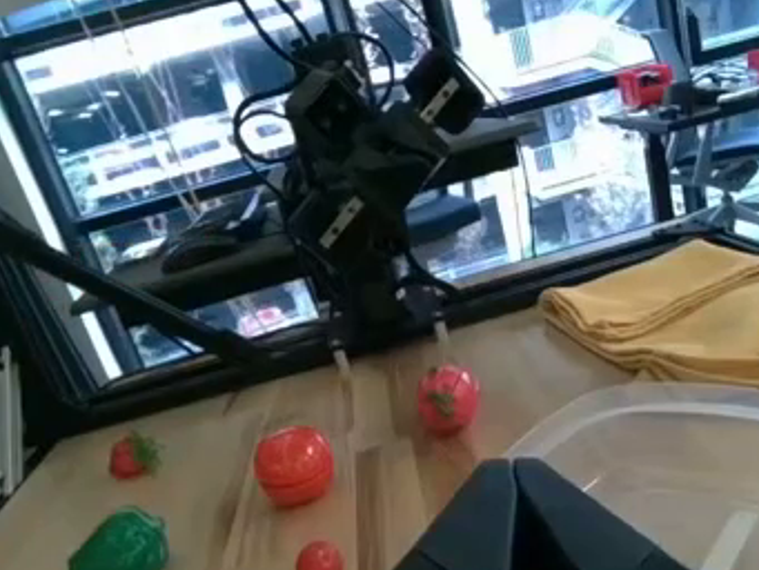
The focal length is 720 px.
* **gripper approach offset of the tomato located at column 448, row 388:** 0.393 m
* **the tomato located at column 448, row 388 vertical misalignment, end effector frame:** down 0.143 m
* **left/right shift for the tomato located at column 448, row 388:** left 0.012 m
